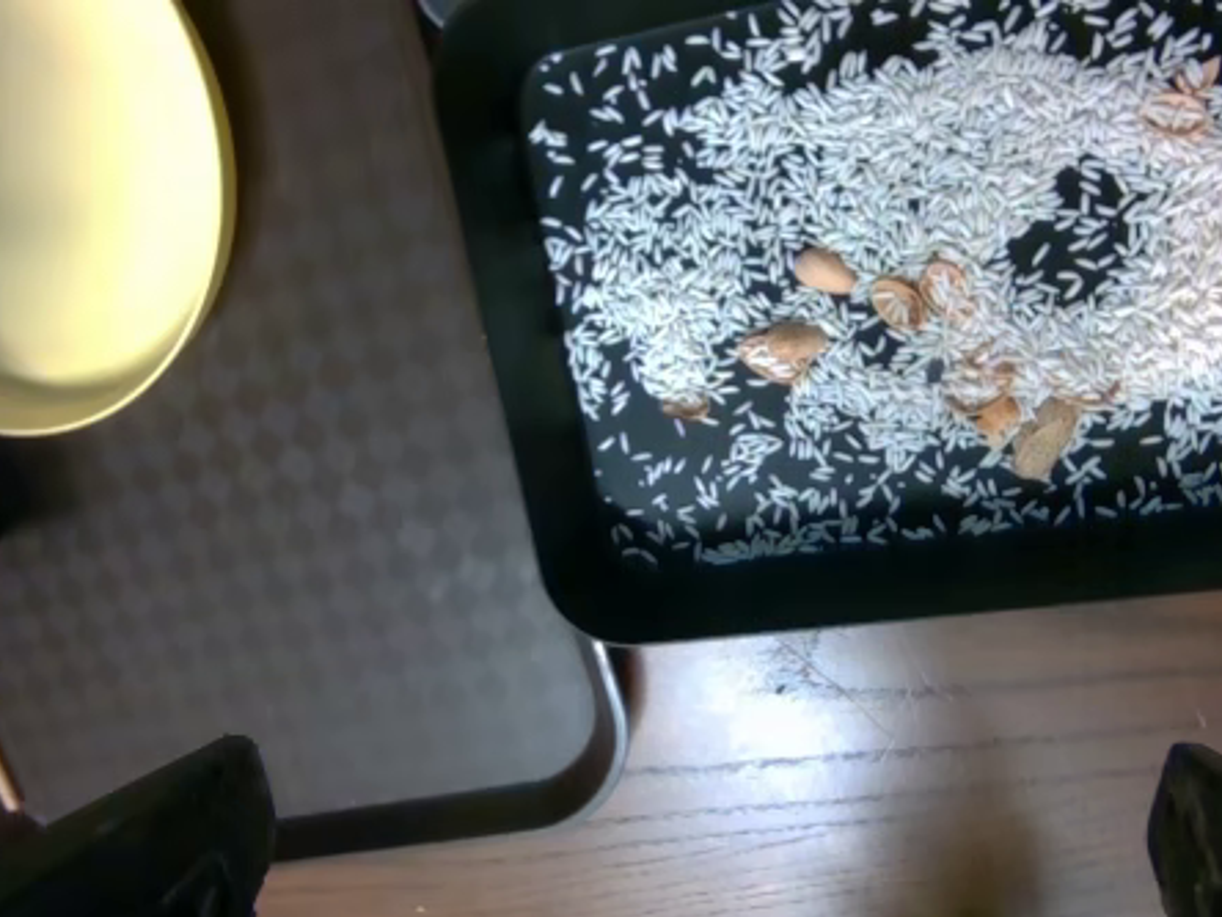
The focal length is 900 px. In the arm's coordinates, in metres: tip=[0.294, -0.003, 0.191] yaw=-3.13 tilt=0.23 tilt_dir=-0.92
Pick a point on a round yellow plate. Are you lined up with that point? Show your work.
Round yellow plate: at (31, 166)
Going straight down, the gripper lands at: (788, 450)
Offset right in the image ≈ -0.258 m
Offset up in the image ≈ 0.090 m
Image right, in the arm's axes = (cos(yaw), sin(yaw)) = (cos(-3.13), sin(-3.13)) = (-1.000, -0.012)
Image up, in the arm's axes = (-sin(yaw), cos(yaw)) = (0.012, -1.000)
Move = offset right · image right + offset up · image up = -0.258 · (-1.000, -0.012) + 0.090 · (0.012, -1.000) = (0.259, -0.087) m
Target = tip + move = (0.294, -0.003) + (0.259, -0.087) = (0.553, -0.090) m
Length of the move = √(0.259² + (-0.087)²) = 0.273 m
Lined up (within 0.02 m)? 0.273 ≥ 0.02, so no
